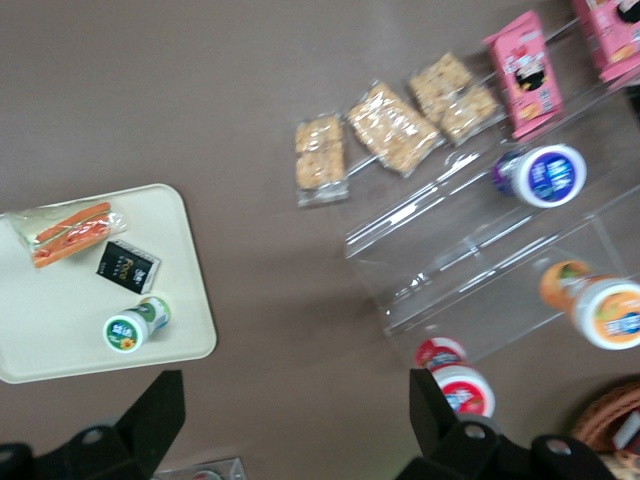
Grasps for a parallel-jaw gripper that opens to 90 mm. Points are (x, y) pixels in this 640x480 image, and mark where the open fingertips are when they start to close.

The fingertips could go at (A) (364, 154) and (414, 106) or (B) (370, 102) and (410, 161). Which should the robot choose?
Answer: A

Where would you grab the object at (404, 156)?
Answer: [[364, 157], [416, 106]]

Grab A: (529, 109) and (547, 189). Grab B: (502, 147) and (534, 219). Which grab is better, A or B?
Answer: B

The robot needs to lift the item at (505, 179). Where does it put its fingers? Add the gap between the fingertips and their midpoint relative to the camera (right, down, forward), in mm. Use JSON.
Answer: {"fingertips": [[530, 215], [541, 135]], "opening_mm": 76, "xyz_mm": [204, -62, 369]}

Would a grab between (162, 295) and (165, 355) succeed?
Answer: No

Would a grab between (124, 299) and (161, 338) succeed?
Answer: Yes

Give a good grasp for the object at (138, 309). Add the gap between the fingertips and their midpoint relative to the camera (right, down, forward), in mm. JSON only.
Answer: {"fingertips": [[118, 304], [152, 345]], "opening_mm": 73, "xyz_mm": [-260, 117, 529]}

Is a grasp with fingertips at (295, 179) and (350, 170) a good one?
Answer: Yes

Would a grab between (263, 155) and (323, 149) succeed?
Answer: No

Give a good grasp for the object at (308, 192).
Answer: [[290, 161], [351, 157]]

